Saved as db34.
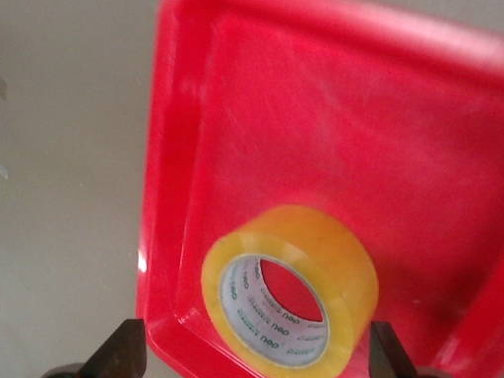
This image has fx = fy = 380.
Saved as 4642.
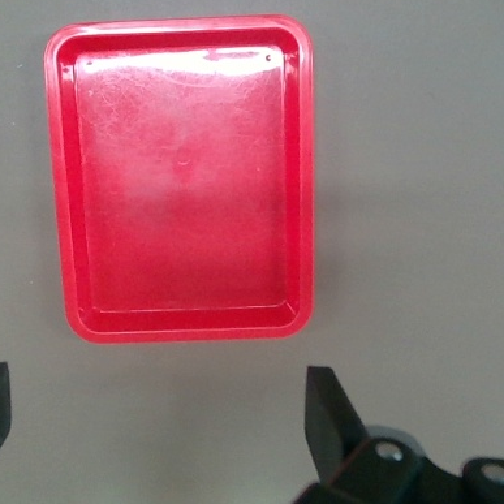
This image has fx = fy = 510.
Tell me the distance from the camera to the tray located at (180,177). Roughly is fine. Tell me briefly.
Looks like 54 cm.
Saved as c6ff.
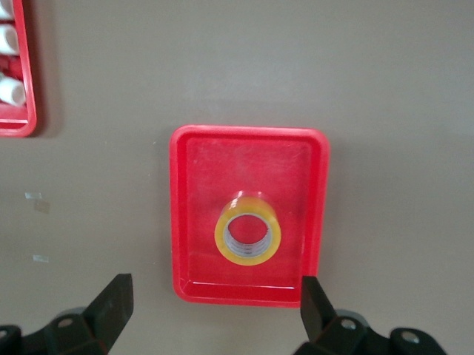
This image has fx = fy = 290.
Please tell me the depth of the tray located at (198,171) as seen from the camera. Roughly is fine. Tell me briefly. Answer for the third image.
Roughly 51 cm.
